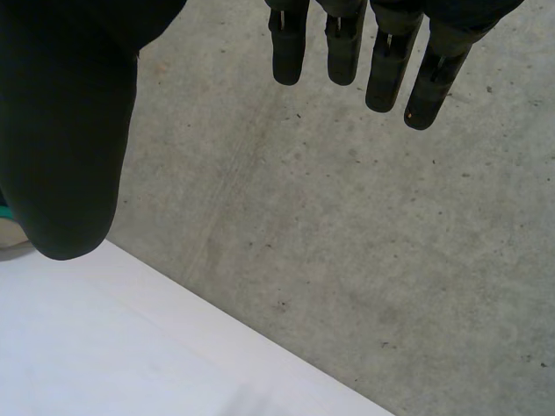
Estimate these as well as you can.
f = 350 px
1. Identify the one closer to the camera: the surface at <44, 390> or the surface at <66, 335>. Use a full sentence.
The nearer to the camera, of the surface at <44, 390> and the surface at <66, 335>, is the surface at <44, 390>.
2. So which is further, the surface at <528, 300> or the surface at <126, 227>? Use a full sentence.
Between the surface at <528, 300> and the surface at <126, 227>, the more distant from the lens is the surface at <126, 227>.
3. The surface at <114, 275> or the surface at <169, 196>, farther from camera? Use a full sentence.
Of the surface at <114, 275> and the surface at <169, 196>, the one sitting further away is the surface at <169, 196>.
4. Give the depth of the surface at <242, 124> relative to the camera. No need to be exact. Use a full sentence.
Judging by eye, the surface at <242, 124> is 71 cm from the camera.
